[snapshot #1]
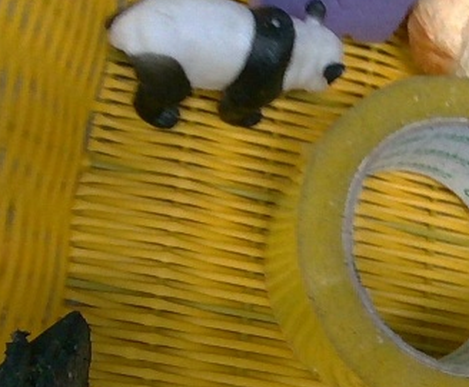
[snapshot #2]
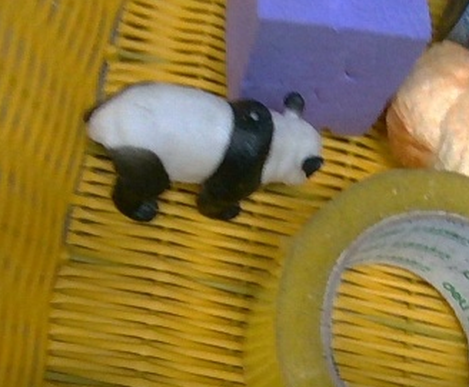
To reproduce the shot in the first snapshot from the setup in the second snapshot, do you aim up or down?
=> down
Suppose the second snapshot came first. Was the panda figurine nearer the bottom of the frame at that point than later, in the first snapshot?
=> yes
